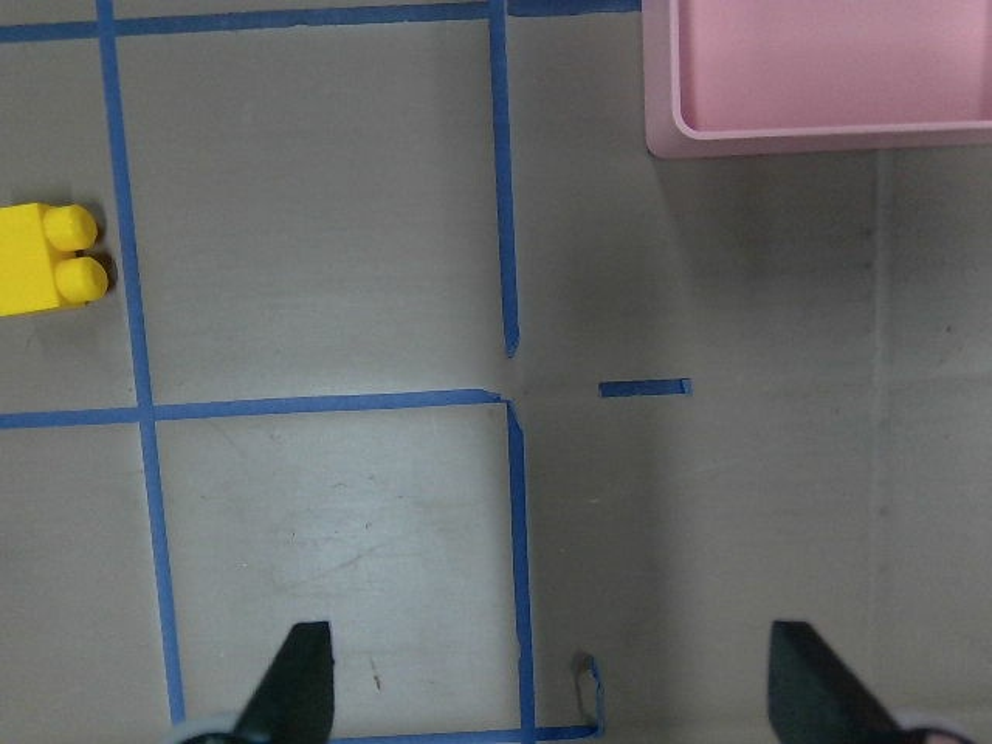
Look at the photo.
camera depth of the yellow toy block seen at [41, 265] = 42.7 centimeters
